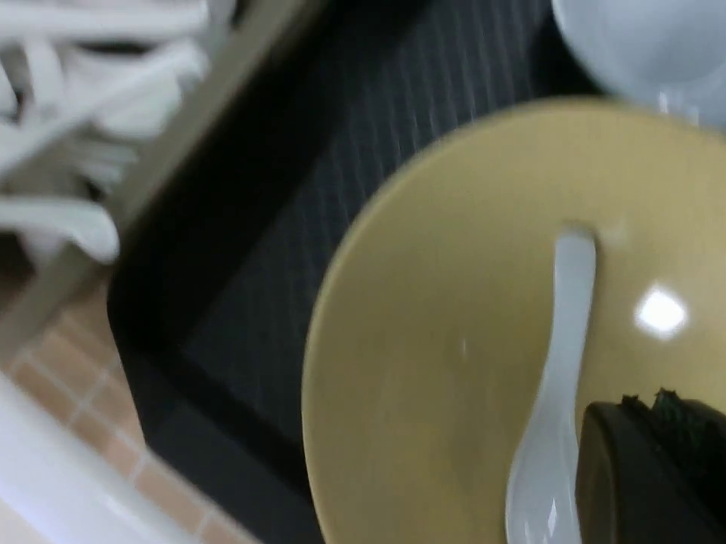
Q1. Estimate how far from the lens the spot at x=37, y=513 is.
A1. 18.6 cm.

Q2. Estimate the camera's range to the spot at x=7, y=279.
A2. 33.2 cm.

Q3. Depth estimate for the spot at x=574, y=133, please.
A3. 27.5 cm.

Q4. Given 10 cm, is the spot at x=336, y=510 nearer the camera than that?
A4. Nope.

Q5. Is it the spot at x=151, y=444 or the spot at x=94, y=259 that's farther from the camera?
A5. The spot at x=151, y=444.

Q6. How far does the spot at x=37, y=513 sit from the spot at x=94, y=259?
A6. 9.8 cm.

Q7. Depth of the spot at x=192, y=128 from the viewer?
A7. 26.4 cm.

